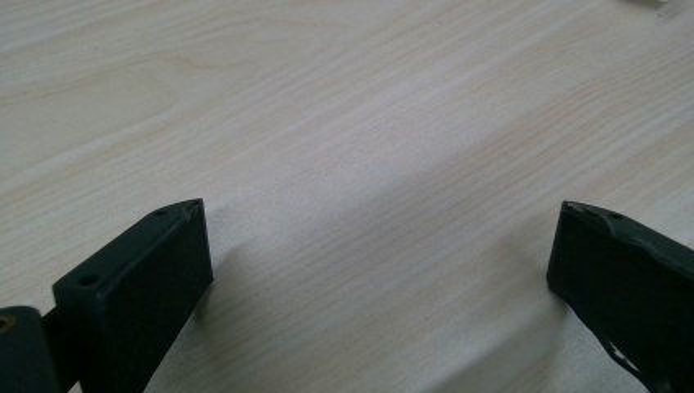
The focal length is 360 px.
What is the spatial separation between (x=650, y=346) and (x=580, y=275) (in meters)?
0.018

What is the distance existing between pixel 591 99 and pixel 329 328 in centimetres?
12.1

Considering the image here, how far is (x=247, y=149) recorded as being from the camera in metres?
0.119

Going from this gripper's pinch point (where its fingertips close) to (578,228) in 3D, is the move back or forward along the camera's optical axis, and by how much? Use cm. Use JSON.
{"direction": "back", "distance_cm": 3.4}

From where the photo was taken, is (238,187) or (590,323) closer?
(590,323)

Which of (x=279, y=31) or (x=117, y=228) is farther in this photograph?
(x=279, y=31)

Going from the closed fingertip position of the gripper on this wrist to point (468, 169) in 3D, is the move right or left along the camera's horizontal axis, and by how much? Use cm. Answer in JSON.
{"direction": "right", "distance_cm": 3.0}

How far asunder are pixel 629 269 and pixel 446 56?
97mm

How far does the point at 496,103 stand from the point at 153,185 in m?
0.120

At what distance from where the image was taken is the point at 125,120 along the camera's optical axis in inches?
4.89

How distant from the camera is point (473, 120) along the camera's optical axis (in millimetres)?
123

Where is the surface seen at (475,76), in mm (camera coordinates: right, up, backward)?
(48, 45, -132)

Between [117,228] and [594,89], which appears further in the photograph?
[594,89]

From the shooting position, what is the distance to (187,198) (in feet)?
0.368

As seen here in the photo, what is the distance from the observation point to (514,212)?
0.110 metres

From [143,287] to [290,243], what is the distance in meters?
0.047

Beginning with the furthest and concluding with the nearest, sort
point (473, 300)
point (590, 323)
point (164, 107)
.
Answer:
point (164, 107), point (473, 300), point (590, 323)

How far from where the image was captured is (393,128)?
12.2cm

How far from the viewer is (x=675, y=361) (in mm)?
63

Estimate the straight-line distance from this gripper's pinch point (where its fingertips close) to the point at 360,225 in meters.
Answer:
0.008

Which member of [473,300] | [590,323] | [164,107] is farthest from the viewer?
[164,107]

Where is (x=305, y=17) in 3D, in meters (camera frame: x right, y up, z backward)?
(-0.017, 0.074, -0.146)

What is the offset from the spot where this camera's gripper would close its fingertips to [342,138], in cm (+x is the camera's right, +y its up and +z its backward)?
(-1.1, 2.7, -0.8)

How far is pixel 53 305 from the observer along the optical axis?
0.329ft

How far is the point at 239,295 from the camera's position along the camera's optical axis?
100 mm

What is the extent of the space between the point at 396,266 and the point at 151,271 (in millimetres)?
64

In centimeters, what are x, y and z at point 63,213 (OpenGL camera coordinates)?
(-8.9, -0.5, -11.0)
